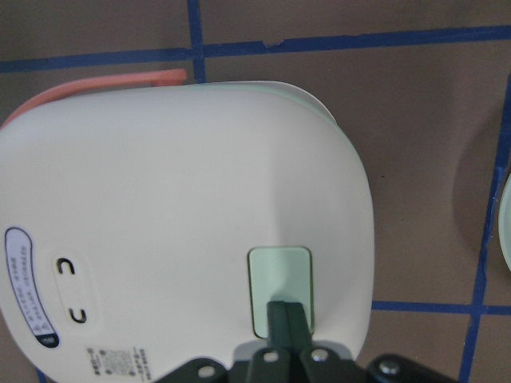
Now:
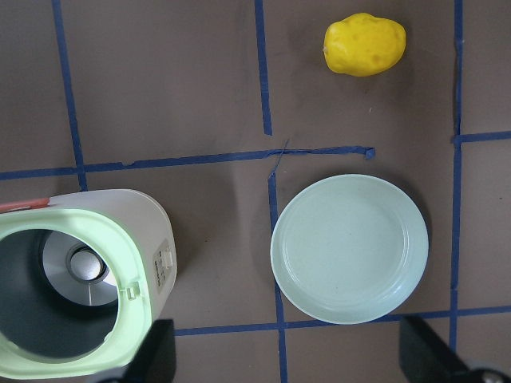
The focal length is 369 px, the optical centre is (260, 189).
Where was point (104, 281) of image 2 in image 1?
hidden
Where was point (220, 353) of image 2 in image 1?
[377, 336]
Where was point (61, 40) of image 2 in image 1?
out of view
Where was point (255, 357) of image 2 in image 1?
[428, 347]
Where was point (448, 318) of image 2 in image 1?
out of view
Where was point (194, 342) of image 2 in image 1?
hidden
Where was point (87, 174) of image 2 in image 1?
[207, 59]
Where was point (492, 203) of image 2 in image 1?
out of view
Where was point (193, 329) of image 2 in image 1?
hidden
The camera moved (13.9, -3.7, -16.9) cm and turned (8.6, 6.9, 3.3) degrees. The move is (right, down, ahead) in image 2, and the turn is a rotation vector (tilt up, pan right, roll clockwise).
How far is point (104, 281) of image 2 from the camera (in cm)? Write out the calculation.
Same point in image 1: hidden, so can't triangulate
Depth ≈ 44.2 cm
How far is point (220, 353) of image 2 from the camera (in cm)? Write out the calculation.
Same point in image 1: (377, 336)
Lens distortion: small
Without the rotation = (377, 336) rotated by (-8.6, -6.9, -3.3) degrees = (346, 392)
Parallax in x = 346 - 220 = 126 px
Pixels from centre = 346 - 260 = 86 px
Depth = (focal length × move right - pixels from centre × move ahead) / parallax = (369 × 13.9 - 86 × (-16.9)) / 126 = (5129.1 - (-1453.4)) / 126 = 6582.5 / 126 = 52.2 cm
